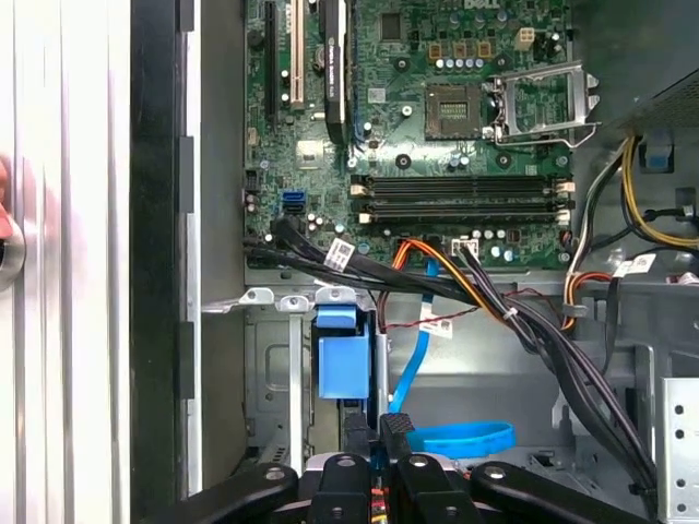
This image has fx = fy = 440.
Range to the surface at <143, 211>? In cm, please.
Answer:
It's roughly 17.2 centimeters from the lens.
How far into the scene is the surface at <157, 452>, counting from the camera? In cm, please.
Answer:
Close to 17.1 centimeters.
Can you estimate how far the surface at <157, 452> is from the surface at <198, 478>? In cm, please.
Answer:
Estimated: 2.1 centimeters.
